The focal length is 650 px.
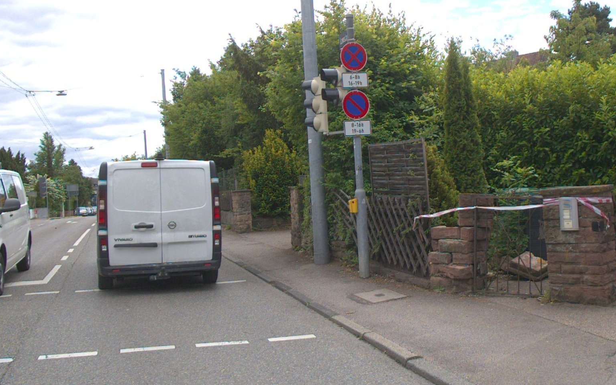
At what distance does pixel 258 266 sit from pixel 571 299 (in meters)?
6.42

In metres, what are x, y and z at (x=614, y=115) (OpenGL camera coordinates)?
(4.88, 1.16, -10.10)

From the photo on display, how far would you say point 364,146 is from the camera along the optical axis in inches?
429

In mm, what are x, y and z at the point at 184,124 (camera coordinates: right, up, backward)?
(-5575, 2925, -29521)

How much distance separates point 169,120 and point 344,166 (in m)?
22.5

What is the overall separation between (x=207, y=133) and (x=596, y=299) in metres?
21.9

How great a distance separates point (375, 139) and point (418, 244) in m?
3.03

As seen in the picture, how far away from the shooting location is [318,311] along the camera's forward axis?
26.1 ft

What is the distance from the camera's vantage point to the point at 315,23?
12.5 m

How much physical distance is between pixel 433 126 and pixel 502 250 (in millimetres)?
2180

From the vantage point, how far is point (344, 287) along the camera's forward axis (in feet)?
29.6

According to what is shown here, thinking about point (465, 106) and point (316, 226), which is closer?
point (465, 106)

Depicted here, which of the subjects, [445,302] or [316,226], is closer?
[445,302]

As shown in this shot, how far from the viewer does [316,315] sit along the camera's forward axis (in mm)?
7788

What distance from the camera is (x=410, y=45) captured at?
12.8m

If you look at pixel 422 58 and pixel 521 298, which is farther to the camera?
pixel 422 58

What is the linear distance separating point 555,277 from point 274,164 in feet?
47.1

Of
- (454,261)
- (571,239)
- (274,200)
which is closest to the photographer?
(571,239)

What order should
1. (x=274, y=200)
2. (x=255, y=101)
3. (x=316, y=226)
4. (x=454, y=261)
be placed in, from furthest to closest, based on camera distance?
(x=255, y=101) > (x=274, y=200) > (x=316, y=226) > (x=454, y=261)

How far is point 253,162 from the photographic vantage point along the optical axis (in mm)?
20911

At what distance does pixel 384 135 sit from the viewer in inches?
441

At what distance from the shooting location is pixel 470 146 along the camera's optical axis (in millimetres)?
9879

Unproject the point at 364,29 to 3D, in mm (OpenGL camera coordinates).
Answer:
(1043, 2839, -11787)
